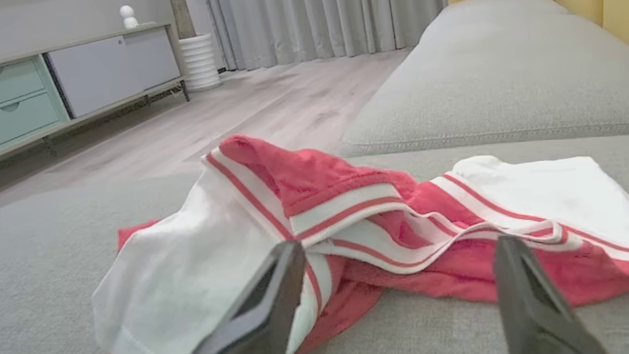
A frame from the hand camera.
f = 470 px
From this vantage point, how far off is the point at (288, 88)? 3.065 m
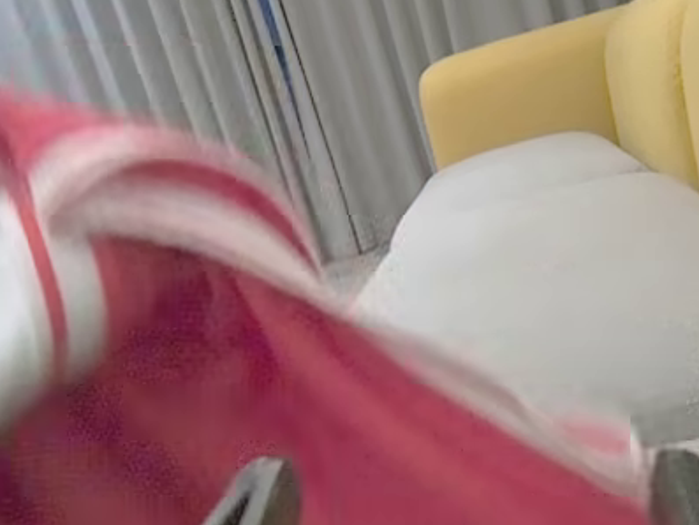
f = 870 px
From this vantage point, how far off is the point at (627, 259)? 0.926 m
